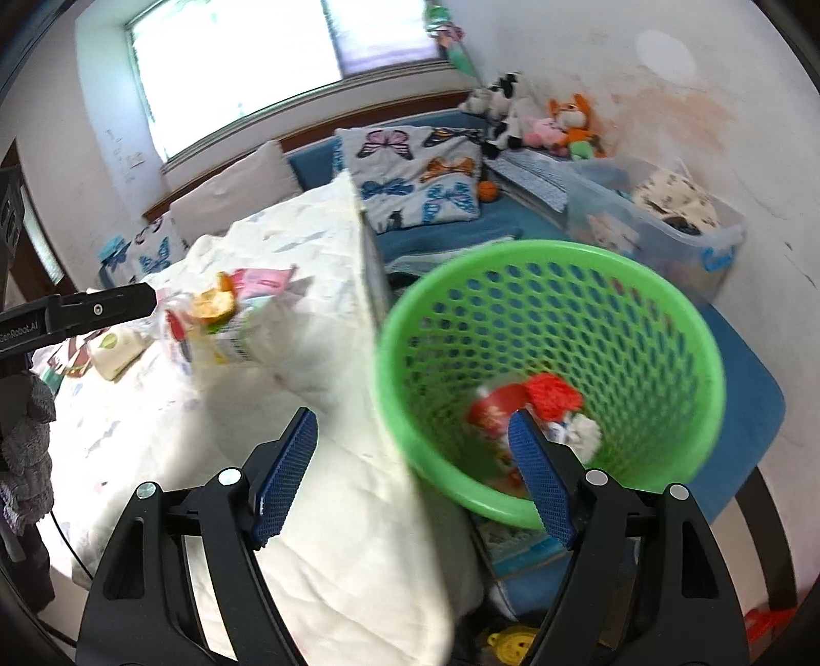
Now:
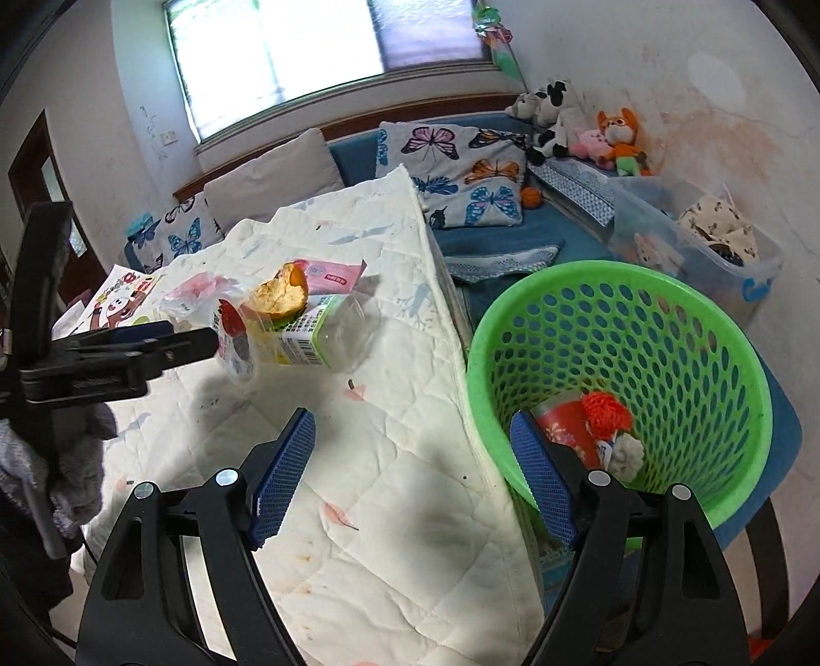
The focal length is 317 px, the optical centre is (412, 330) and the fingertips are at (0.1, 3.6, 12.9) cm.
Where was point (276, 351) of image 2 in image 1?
[214, 352]
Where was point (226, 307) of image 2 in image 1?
[171, 315]
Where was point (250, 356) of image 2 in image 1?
[193, 358]
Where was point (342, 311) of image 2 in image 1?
[267, 310]
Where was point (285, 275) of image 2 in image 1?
[219, 283]
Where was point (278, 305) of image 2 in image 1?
[213, 310]
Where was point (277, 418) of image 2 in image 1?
[218, 413]
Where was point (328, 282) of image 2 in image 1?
[261, 287]
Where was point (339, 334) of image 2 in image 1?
[265, 332]
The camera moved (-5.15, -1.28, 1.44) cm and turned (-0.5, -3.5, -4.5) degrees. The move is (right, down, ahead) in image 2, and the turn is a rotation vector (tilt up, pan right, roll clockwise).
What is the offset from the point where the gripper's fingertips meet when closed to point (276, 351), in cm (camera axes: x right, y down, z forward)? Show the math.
In image 1: (214, 352)
Lens distortion: too large to triangulate
Estimated depth: about 24.0 cm
Right of the camera: about -11.0 cm
Down from the camera: about 1.7 cm
Offset = (right, down, depth) - fingertips = (-11.0, 1.7, 24.0) - (0.1, 3.6, 12.9) = (-11.1, -1.9, 11.1) cm
Between the fingers? no
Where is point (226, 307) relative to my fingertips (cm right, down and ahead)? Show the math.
In image 1: (171, 315)
Lens distortion: too large to triangulate
Estimated depth: about 22.1 cm
Right of the camera: about -14.9 cm
Down from the camera: about -1.9 cm
Offset = (right, down, depth) - fingertips = (-14.9, -1.9, 22.1) - (0.1, 3.6, 12.9) = (-15.0, -5.5, 9.2) cm
Between the fingers? no
